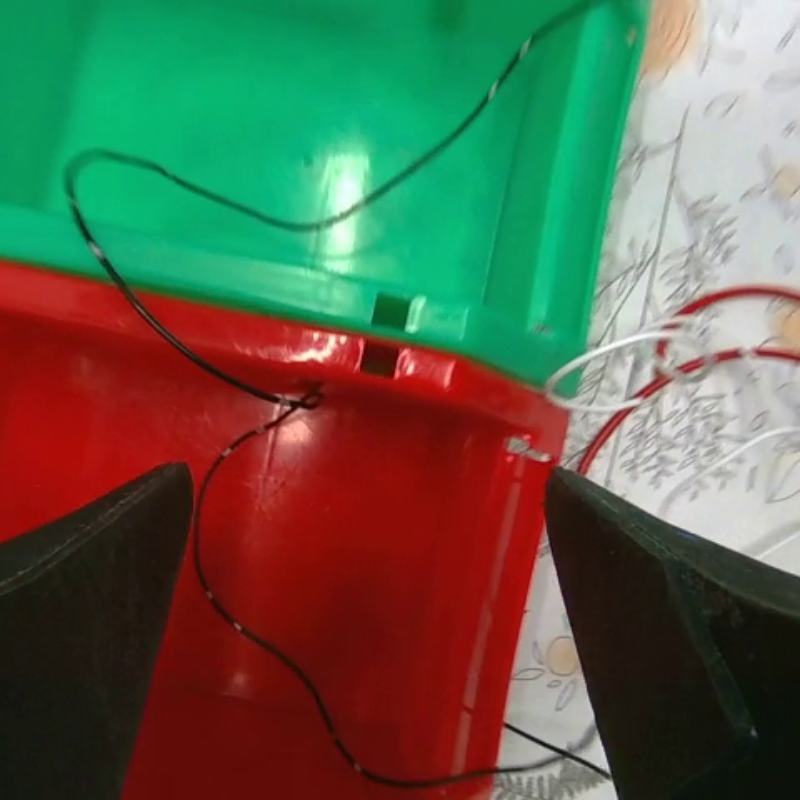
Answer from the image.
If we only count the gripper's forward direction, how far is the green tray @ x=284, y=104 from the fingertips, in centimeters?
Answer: 12.5
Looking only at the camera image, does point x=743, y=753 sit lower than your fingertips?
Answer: yes
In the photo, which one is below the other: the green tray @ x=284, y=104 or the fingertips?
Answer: the fingertips
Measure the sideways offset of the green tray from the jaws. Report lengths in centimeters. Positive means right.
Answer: -2.8
